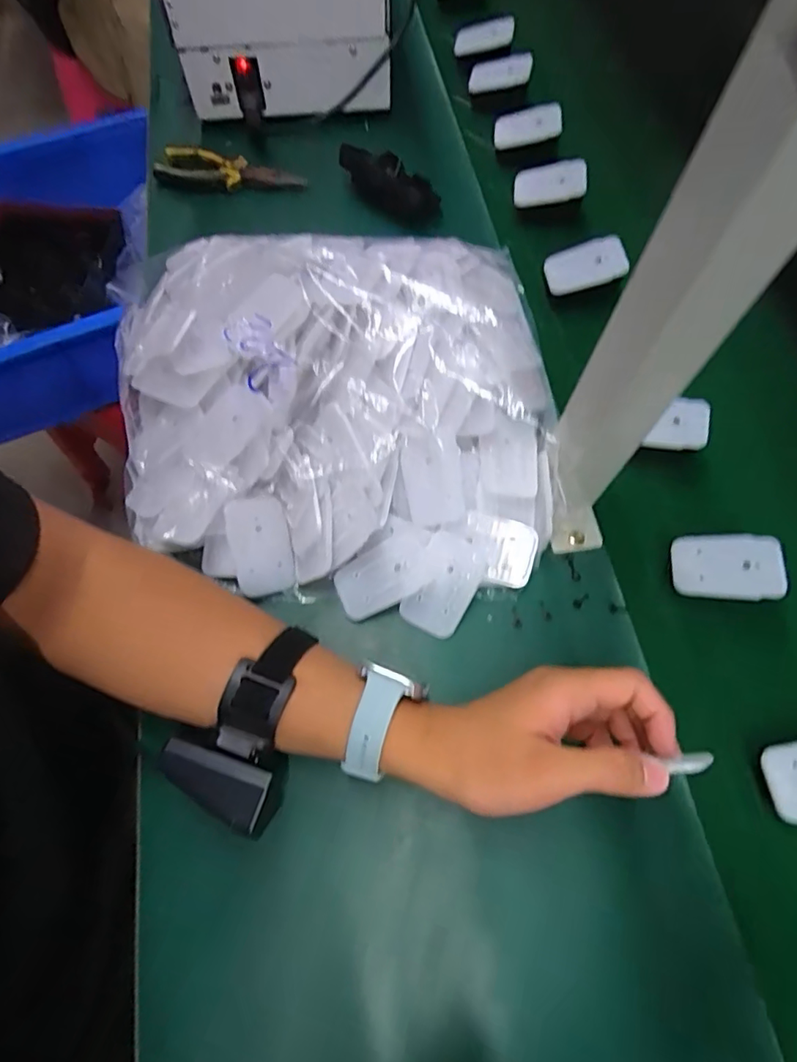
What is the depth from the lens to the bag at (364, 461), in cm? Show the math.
Edges: (125, 422), (555, 422)
True span across the line of sight ≈ 32.2 cm
Apparent span = 555 - 125 = 430 px
Focal length ≈ 540 px
Depth = focal length * true span / apparent span = 540 * 32.2 / 430 = 40.4 cm
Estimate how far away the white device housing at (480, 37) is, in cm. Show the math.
Edges: (453, 45), (514, 30)
True span across the line of sight ≈ 7.4 cm
Apparent span = sqrt((514 - 453)^2 + (45 - 30)^2) = 63 px
Depth = focal length * true span / apparent span = 540 * 7.4 / 63 = 63.4 cm
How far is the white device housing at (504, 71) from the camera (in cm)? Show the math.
Edges: (468, 83), (532, 66)
True span across the line of sight ≈ 7.7 cm
Apparent span = sqrt((532 - 468)^2 + (83 - 66)^2) = 66 px
Depth = focal length * true span / apparent span = 540 * 7.7 / 66 = 63.0 cm
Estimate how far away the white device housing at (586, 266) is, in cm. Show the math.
Edges: (545, 281), (625, 252)
True span across the line of sight ≈ 7.8 cm
Apparent span = sqrt((625 - 545)^2 + (281 - 252)^2) = 85 px
Depth = focal length * true span / apparent span = 540 * 7.8 / 85 = 49.6 cm
